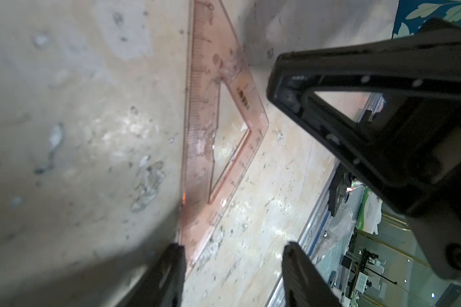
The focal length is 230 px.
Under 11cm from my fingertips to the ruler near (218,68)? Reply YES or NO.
YES
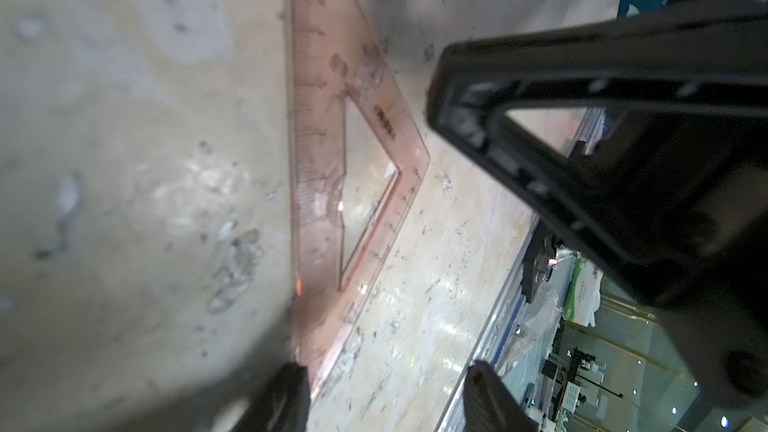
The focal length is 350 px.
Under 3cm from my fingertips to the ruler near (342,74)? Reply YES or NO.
NO
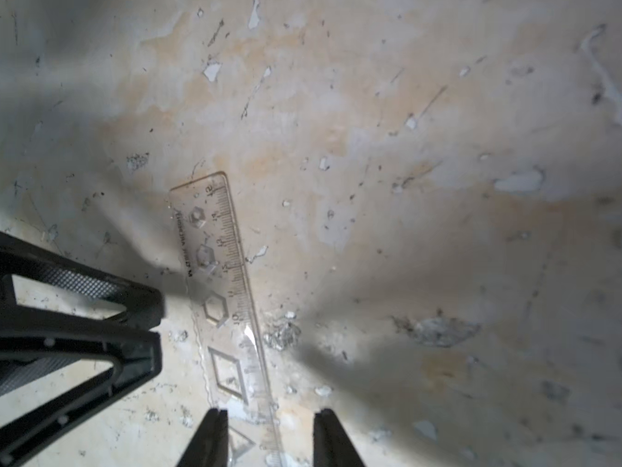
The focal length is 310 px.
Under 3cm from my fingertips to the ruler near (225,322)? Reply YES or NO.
NO
